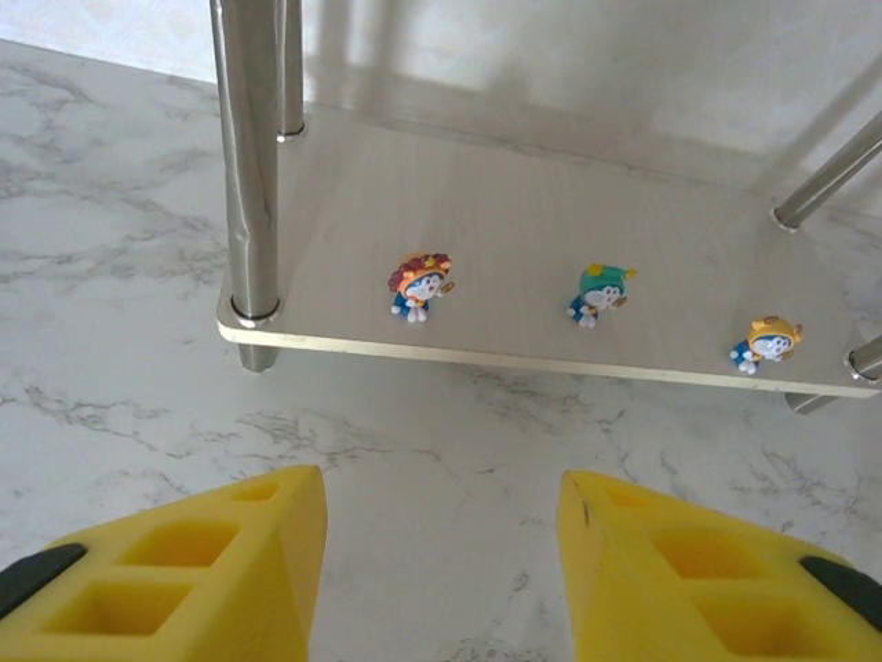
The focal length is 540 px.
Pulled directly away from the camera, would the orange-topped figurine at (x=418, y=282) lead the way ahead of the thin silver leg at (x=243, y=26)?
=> yes
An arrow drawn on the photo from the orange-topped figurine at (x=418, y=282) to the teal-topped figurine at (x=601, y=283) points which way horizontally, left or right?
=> right
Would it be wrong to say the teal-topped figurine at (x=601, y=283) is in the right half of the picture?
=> no
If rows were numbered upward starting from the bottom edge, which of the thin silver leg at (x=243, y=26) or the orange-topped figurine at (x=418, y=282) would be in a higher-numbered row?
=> the thin silver leg
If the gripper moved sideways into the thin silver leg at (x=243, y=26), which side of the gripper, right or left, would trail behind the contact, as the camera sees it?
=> right
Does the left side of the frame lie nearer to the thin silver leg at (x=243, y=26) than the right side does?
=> yes
